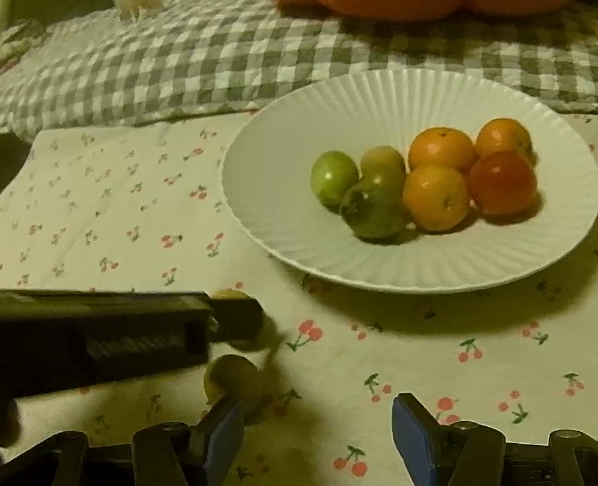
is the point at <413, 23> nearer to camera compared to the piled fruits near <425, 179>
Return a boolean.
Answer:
False
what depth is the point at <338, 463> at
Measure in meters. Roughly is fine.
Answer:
0.17 meters.
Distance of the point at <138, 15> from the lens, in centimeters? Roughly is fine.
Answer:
That's 58 centimeters.
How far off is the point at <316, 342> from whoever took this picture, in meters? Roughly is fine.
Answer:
0.21 meters.
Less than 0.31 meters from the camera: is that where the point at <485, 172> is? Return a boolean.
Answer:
True
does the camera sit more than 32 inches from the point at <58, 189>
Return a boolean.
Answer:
False
